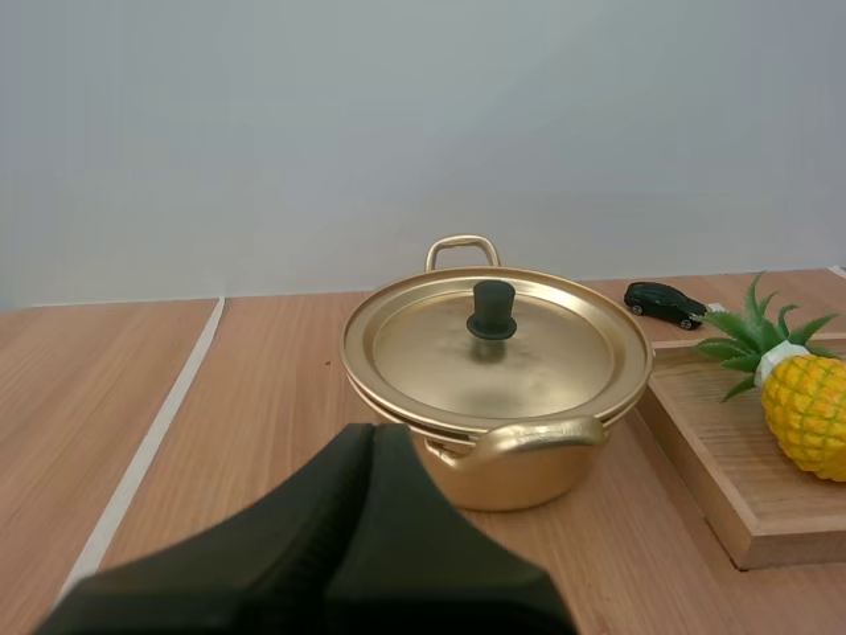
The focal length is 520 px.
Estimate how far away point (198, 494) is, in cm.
28.6
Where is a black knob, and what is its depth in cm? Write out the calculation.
Location: (492, 310)
Edges: (491, 281), (491, 340)
Apparent size = 340 − 281 = 59 px
Physical size ≈ 3.2 cm
Distance = focal length × physical size ÷ apparent size = 520 × 3.2 ÷ 59 = 28.2 cm
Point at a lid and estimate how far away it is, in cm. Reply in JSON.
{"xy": [563, 357], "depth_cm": 27.3}
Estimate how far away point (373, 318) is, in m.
0.31
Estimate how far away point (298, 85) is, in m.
0.40
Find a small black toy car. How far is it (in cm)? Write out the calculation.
Location: (665, 302)
Edges: (661, 319), (670, 286)
Apparent size = √((670 − 661)² + (319 − 286)²) = 34 px
Physical size ≈ 2.9 cm
Distance = focal length × physical size ÷ apparent size = 520 × 2.9 ÷ 34 = 44.4 cm
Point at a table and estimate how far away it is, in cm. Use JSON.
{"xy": [81, 396], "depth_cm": 36.5}
